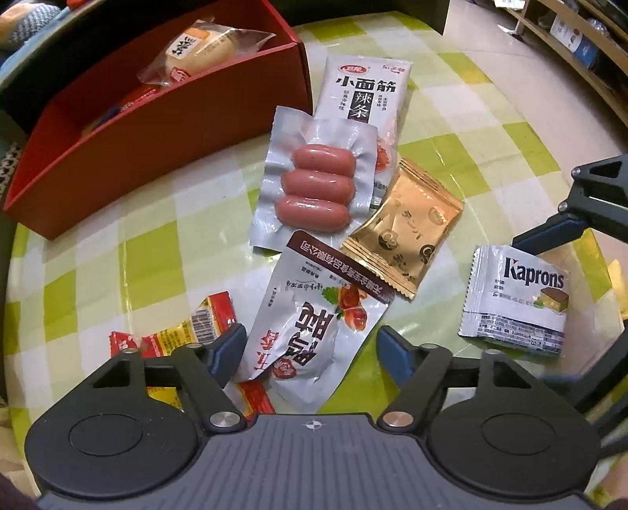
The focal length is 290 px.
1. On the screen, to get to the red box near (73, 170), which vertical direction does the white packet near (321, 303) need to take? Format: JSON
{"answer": "up"}
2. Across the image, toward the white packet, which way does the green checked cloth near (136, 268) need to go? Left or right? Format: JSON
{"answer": "right"}
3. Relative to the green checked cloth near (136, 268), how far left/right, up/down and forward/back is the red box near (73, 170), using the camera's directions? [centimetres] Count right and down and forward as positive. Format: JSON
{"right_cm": -5.5, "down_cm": -7.4, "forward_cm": -2.6}
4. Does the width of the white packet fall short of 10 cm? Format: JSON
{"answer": true}
